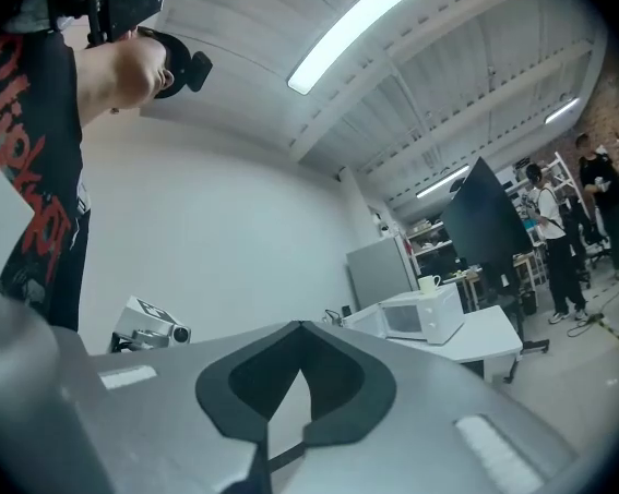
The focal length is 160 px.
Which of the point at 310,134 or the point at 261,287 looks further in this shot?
the point at 310,134

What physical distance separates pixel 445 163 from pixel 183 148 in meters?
4.468

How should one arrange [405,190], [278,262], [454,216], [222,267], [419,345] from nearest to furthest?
[419,345] < [222,267] < [278,262] < [454,216] < [405,190]

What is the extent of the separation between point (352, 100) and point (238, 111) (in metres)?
1.146

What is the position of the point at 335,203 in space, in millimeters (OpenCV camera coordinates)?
(361, -599, 2209)

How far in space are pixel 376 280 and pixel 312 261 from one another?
61.5 cm

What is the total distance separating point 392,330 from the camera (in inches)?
38.50

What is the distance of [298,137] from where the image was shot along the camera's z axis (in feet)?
5.945

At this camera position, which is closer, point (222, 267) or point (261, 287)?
point (222, 267)

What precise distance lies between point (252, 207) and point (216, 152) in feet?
2.196

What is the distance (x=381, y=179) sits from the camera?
273.9 centimetres

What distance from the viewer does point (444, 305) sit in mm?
692

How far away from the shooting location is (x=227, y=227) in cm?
112.0

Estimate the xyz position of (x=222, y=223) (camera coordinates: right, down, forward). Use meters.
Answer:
(-0.632, -0.173, 1.102)

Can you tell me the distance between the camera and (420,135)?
201.8cm

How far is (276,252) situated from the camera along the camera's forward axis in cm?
131.5

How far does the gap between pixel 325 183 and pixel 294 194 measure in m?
0.753

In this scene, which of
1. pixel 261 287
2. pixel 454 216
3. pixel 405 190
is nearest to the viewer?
pixel 261 287

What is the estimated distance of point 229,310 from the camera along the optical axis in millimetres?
930

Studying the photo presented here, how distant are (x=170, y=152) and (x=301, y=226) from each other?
53.09 inches

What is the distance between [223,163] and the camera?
1.285 metres

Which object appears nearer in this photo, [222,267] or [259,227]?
[222,267]

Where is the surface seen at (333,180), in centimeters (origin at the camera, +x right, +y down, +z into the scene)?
(37.9, -104.1, 246.1)
